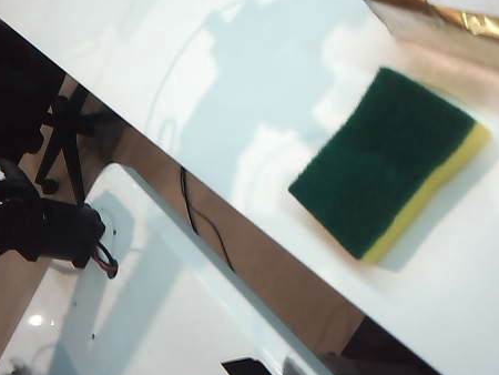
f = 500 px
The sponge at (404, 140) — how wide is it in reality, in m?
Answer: Probably around 0.068 m.
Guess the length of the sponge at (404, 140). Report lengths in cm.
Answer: 9.8 cm end to end.
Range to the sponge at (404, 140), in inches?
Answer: Looks like 11.6 in.
